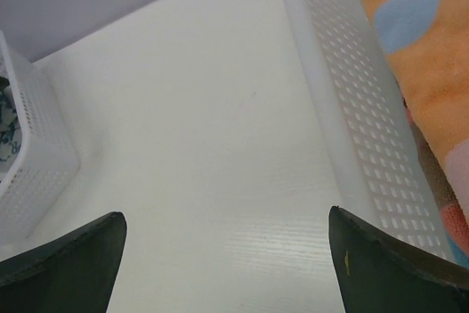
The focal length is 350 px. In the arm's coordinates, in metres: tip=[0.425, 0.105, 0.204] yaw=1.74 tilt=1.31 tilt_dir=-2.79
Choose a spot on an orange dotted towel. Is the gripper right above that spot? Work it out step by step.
Orange dotted towel: pixel (450, 72)
Going straight down, the gripper lands at: (356, 261)
Error right in the image ≈ 0.094 m
Error up in the image ≈ 0.084 m
Image right, in the arm's axes = (cos(yaw), sin(yaw)) = (cos(1.74), sin(1.74)) = (-0.168, 0.986)
Image up, in the arm's axes = (-sin(yaw), cos(yaw)) = (-0.986, -0.168)
Move = error right × image right + error up × image up = 0.094 × (-0.168, 0.986) + 0.084 × (-0.986, -0.168) = (-0.099, 0.079) m
Goal = tip + move = (0.425, 0.105) + (-0.099, 0.079) = (0.326, 0.184) m
Distance to move = √((-0.099)² + 0.079²) = 0.127 m
Lined up (within 0.02 m)? 0.127 ≥ 0.02, so no
